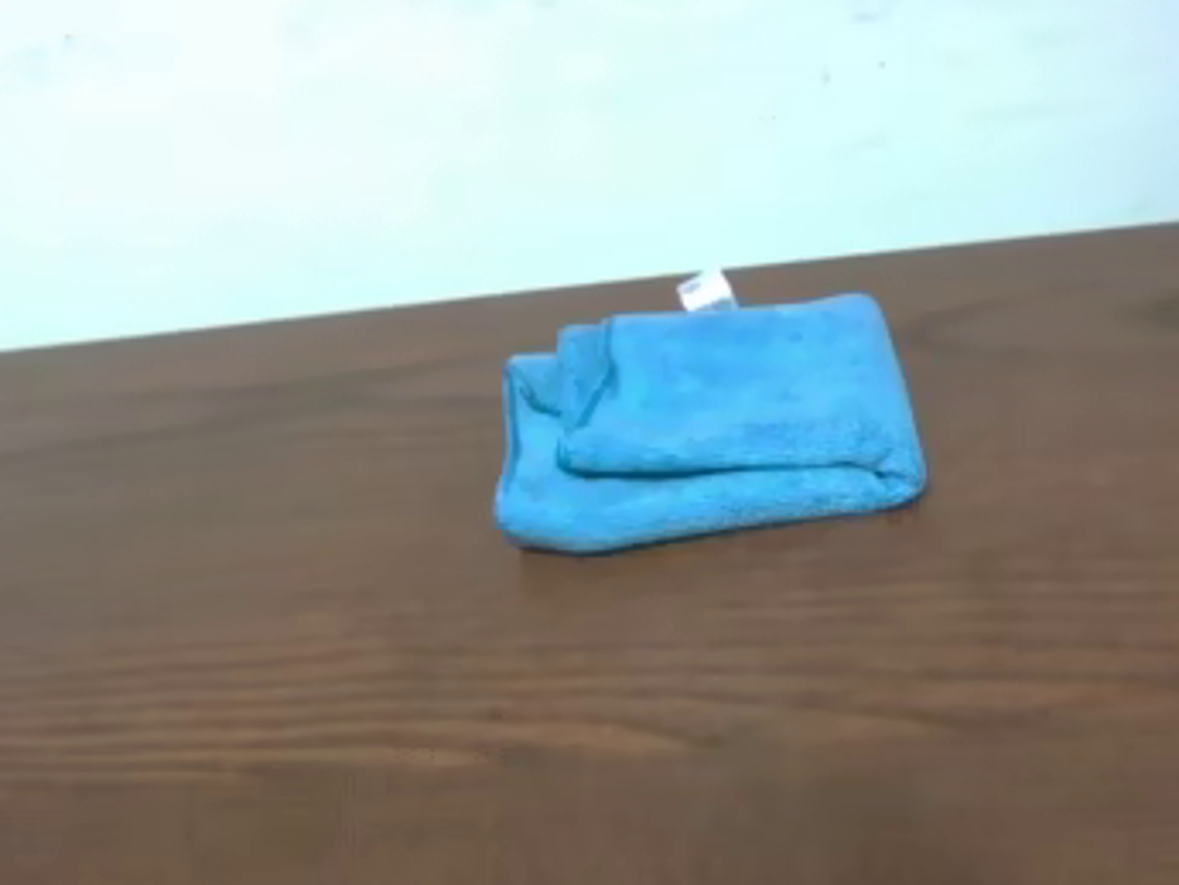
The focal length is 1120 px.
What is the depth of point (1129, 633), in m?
0.34
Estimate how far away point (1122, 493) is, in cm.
39.9
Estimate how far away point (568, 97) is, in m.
0.57
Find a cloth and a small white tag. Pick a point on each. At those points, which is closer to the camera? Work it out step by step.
Cloth: pixel (702, 421), depth ≈ 42.1 cm
Small white tag: pixel (702, 292), depth ≈ 50.0 cm
Compare the depths: 42.1 < 50.0
Closer: cloth
